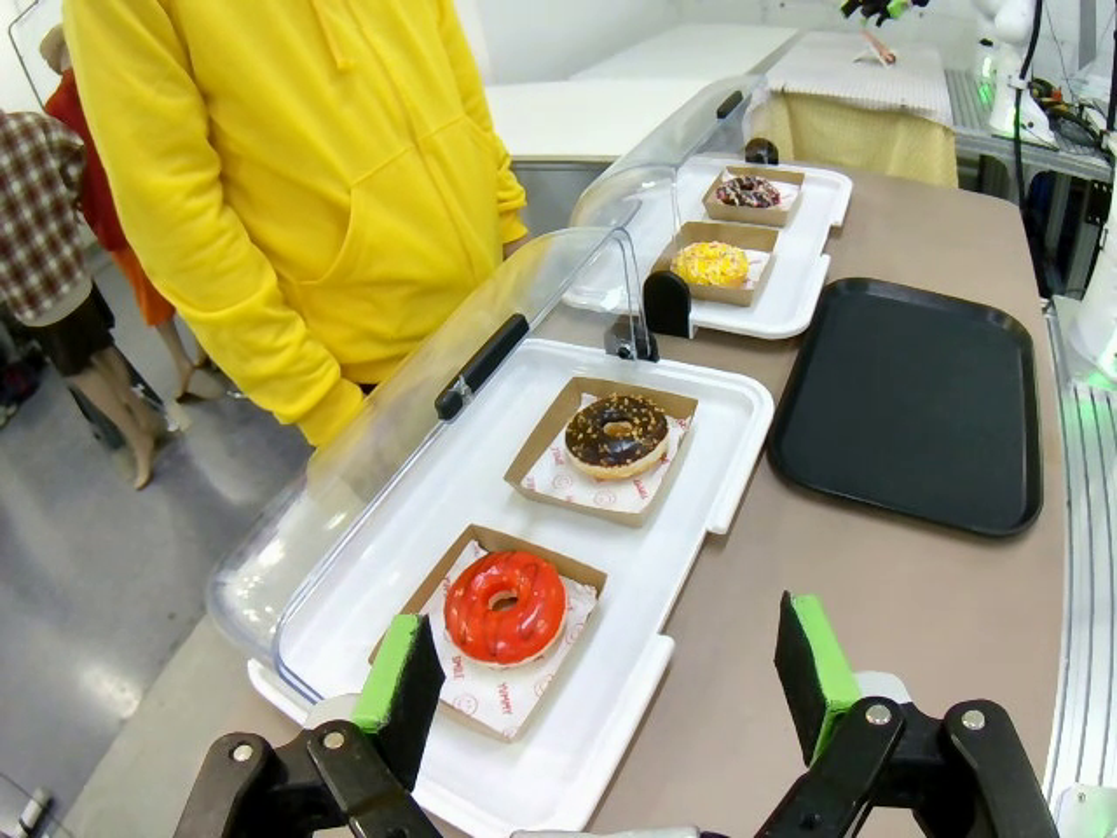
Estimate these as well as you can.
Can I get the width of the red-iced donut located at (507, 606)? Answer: I'd put it at 9.2cm.
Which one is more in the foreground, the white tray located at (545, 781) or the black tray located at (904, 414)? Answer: The white tray is nearer.
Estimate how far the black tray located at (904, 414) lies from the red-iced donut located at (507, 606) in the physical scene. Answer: That's roughly 41.2cm.
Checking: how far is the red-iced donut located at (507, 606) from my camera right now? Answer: The red-iced donut located at (507, 606) sits about 45.7cm away.
